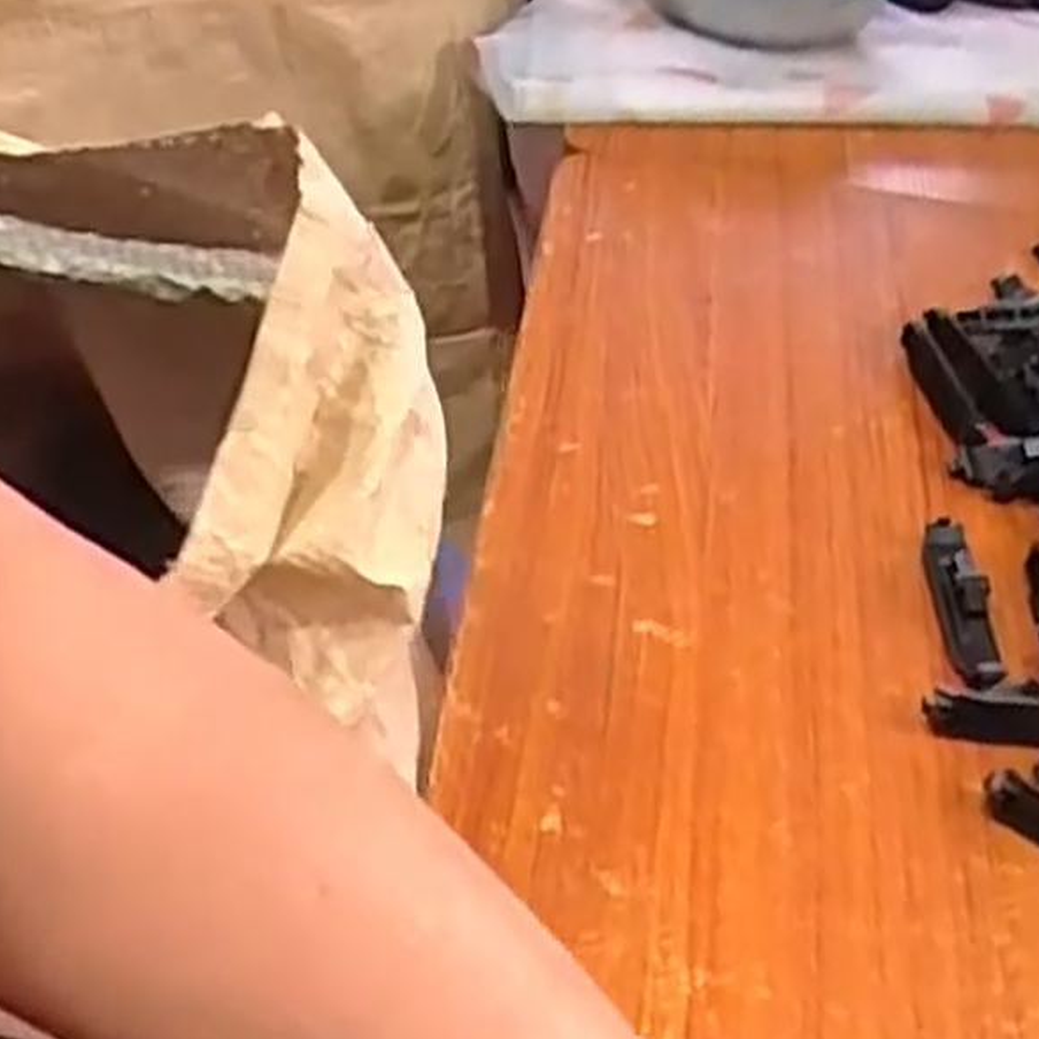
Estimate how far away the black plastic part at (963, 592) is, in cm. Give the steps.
Edge pixels: (940, 518), (986, 689)
Physical size ≈ 6.7 cm
Size in pixels = √((986 - 940)² + (689 - 518)²) = 177 px
Focal length ≈ 1390 px
Depth = focal length · physical size / size in pixels = 1390 · 6.7 / 177 = 52.6 cm
